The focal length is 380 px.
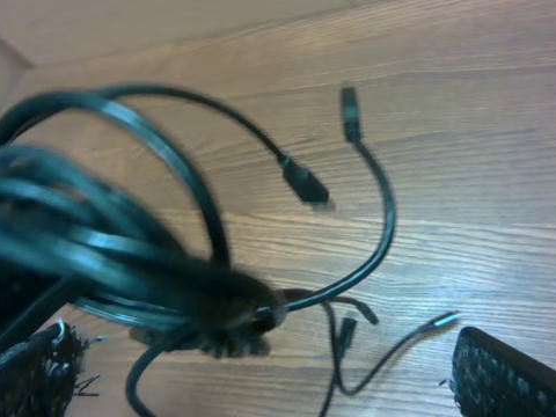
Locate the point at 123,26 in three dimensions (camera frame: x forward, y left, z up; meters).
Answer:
(0.757, 0.317, 0.374)

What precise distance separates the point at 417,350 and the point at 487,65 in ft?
1.203

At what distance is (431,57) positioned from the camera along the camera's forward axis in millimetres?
519

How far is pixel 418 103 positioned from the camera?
497mm

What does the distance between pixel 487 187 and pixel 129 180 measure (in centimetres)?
53.8

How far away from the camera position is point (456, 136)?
460 mm

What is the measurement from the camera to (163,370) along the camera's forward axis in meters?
0.475

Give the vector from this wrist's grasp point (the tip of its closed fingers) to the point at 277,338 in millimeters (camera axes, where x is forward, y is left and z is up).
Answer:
(344, -1, -118)

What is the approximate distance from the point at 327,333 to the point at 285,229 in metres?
0.140

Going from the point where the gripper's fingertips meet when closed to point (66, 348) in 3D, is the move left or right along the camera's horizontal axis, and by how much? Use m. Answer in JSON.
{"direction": "left", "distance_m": 0.046}

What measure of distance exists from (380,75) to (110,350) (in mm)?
543

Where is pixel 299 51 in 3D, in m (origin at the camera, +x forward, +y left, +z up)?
(0.617, -0.035, 0.259)

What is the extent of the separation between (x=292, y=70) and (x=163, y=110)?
0.249 m

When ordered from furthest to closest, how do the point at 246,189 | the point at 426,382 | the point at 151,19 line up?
the point at 151,19
the point at 246,189
the point at 426,382

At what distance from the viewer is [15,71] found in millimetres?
947

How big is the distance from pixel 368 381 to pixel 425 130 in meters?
0.307

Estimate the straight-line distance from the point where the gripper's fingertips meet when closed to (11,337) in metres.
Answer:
0.097

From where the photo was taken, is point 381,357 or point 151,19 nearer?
point 381,357

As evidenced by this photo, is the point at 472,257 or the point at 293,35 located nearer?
the point at 472,257

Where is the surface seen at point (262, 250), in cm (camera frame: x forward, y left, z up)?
(49.3, 2.1, -5.5)

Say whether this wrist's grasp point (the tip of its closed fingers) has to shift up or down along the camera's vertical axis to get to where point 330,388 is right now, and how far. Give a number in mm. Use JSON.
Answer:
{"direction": "down", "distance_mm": 156}

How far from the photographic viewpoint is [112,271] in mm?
68

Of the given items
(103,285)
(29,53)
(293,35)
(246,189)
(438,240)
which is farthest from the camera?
(29,53)

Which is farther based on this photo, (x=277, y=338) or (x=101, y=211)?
(x=277, y=338)

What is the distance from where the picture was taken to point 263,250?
0.493 metres

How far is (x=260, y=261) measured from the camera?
488 mm

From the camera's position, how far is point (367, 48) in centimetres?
56.8
